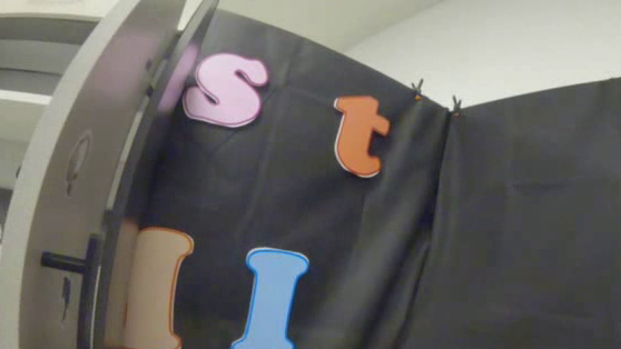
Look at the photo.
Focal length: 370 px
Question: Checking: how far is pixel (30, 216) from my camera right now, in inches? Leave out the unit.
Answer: 5.6

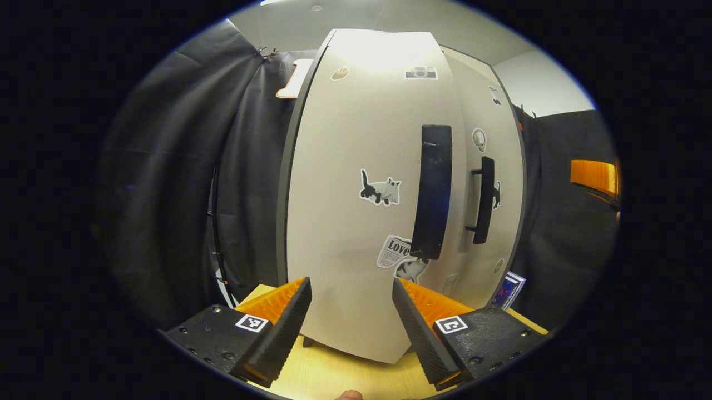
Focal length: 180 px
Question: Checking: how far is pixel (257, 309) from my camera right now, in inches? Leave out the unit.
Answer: 2.9

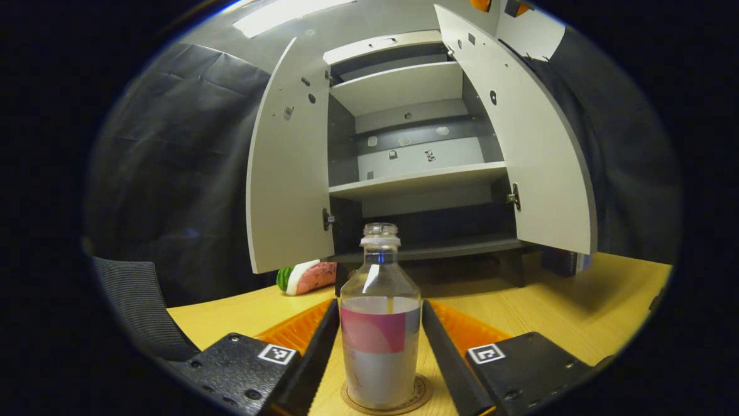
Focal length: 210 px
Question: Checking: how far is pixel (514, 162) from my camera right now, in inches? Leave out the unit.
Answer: 12.3

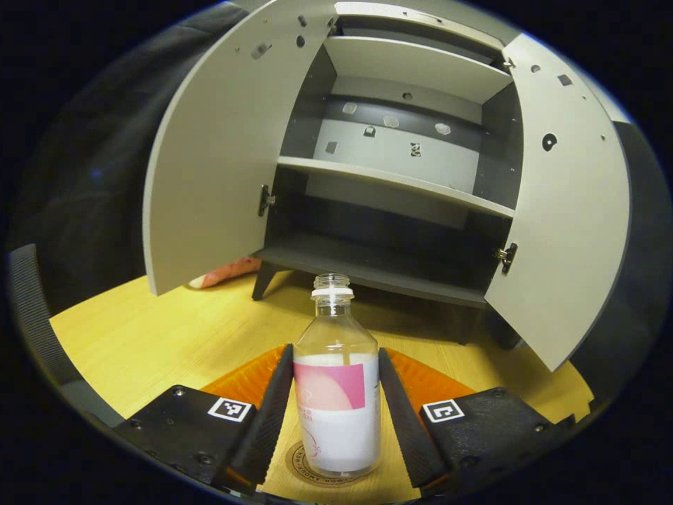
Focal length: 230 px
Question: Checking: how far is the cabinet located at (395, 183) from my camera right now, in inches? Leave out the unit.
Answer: 13.8

